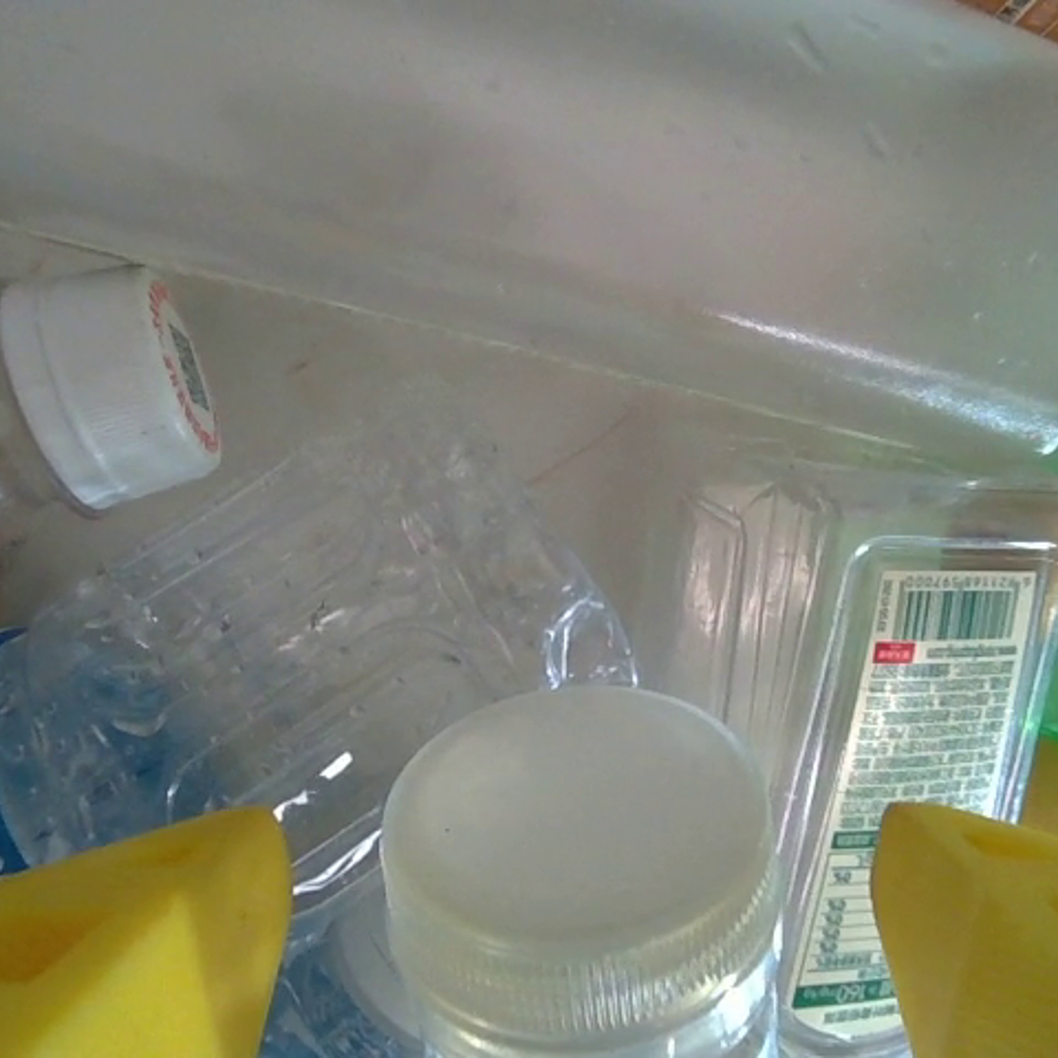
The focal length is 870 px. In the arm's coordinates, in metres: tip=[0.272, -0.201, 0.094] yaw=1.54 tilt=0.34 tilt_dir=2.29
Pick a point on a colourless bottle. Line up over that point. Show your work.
Colourless bottle: at (580, 882)
Spot straight below the gripper: (580, 850)
Gap right in the image ≈ -0.003 m
Gap up in the image ≈ 0.004 m
Image right, in the arm's axes = (cos(yaw), sin(yaw)) = (cos(1.54), sin(1.54)) = (0.031, 1.000)
Image up, in the arm's axes = (-sin(yaw), cos(yaw)) = (-1.000, 0.031)
Move = gap right × image right + gap up × image up = -0.003 × (0.031, 1.000) + 0.004 × (-1.000, 0.031) = (-0.004, -0.003) m
New position = tip + move = (0.272, -0.201) + (-0.004, -0.003) = (0.268, -0.204) m
Distance to move = √((-0.004)² + (-0.003)²) = 0.005 m
Lined up before the move (within 0.02 m)? 0.005 < 0.02, so yes
